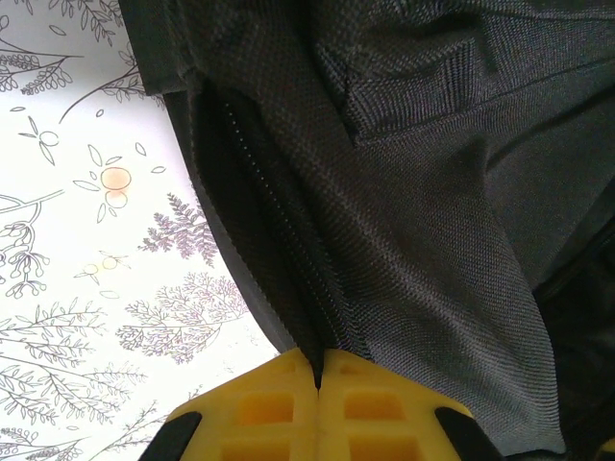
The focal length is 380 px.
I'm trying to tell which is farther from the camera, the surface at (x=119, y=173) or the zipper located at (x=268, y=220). The more distant is the surface at (x=119, y=173).
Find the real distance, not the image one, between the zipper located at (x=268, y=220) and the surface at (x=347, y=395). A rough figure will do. Close to 4 cm.
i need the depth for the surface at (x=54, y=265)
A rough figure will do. Roughly 18 cm.
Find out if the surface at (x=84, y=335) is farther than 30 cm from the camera nope
